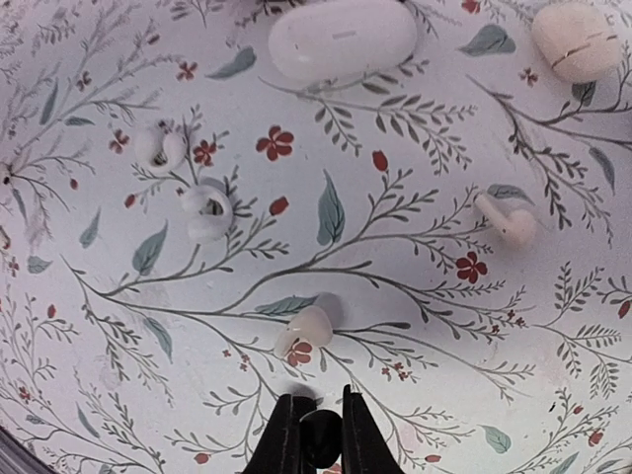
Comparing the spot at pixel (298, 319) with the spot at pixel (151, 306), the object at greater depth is the spot at pixel (151, 306).
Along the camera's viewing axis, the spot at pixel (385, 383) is 143 millimetres out.
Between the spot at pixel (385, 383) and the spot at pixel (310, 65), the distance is 145 millimetres.
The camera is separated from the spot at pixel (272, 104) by 151 millimetres.
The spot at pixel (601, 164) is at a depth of 129 millimetres.
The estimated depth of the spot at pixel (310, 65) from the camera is 132 millimetres.
